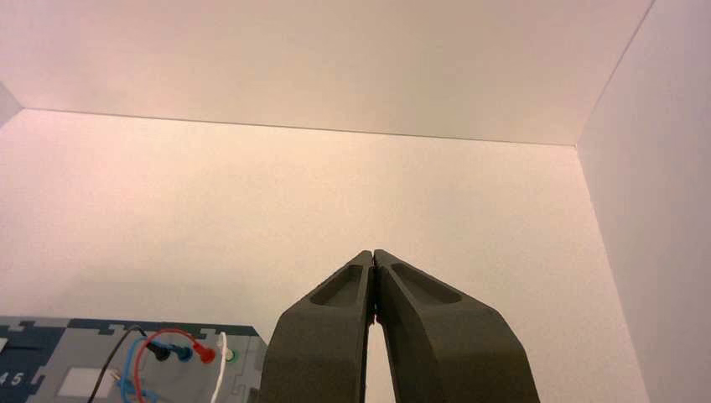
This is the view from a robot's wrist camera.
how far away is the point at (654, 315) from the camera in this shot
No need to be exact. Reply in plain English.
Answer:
The distance from the camera to the point at (654, 315) is 0.41 m.
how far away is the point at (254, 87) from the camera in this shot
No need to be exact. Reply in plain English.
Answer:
The distance from the camera to the point at (254, 87) is 0.63 m.
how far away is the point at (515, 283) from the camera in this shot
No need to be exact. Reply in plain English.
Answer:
The distance from the camera to the point at (515, 283) is 0.47 m.
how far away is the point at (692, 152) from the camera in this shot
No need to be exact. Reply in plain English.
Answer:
The distance from the camera to the point at (692, 152) is 0.39 m.
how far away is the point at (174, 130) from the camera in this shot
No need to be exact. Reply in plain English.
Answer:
The distance from the camera to the point at (174, 130) is 0.70 m.
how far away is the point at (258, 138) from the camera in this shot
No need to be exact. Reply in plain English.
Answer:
The distance from the camera to the point at (258, 138) is 0.67 m.
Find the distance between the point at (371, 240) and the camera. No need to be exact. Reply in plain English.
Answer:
The camera sees the point at (371, 240) at a depth of 0.52 m.
